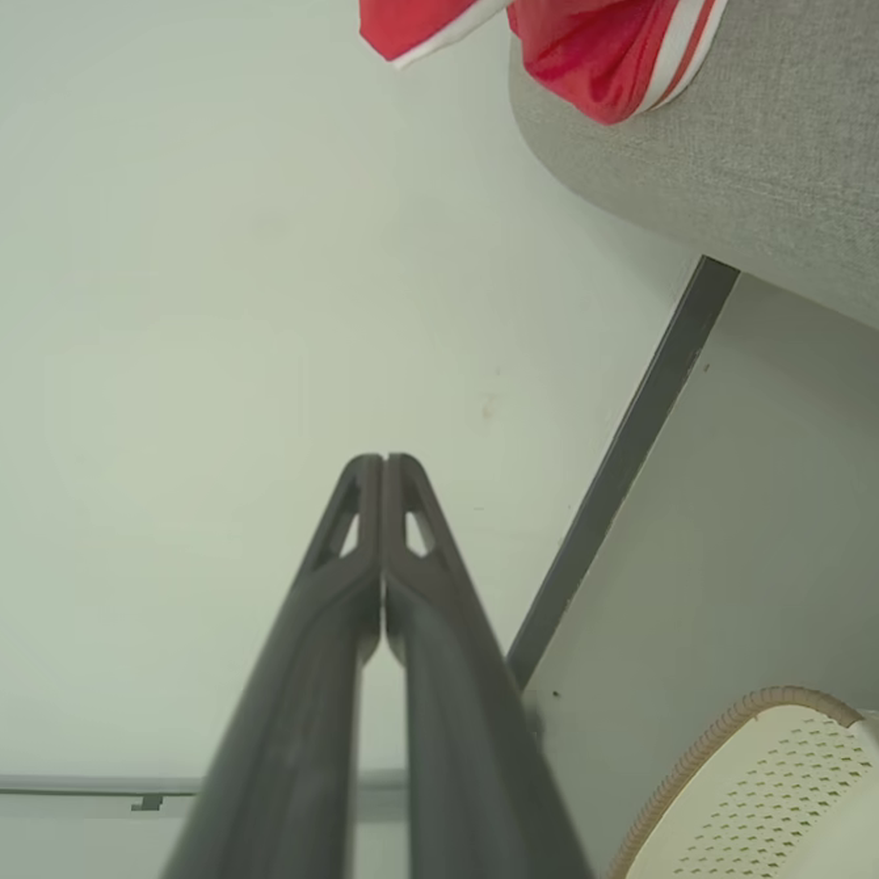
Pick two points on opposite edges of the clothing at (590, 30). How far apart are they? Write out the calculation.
Real size ≈ 12.5 cm
Edge pixels: (360, 30), (715, 30)
Apparent size = 715 - 360 = 355 px
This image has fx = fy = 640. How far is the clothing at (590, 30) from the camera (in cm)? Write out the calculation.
Depth = focal length * real size / apparent size = 640 * 12.5 / 355 = 22.5 cm
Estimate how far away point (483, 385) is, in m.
0.66
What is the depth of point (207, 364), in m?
0.59
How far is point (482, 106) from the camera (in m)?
0.52
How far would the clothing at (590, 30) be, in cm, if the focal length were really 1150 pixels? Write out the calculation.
Depth = focal length * real size / apparent size = 1150 * 12.5 / 355 = 40.5 cm
